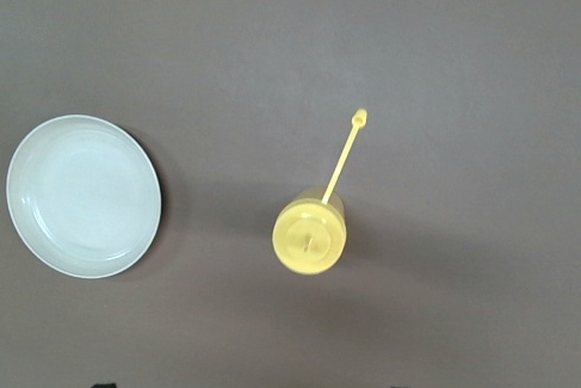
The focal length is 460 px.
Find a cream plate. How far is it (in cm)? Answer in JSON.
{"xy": [82, 182], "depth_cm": 57.1}
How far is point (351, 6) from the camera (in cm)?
50.6
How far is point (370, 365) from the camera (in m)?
0.576
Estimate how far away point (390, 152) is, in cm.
52.9
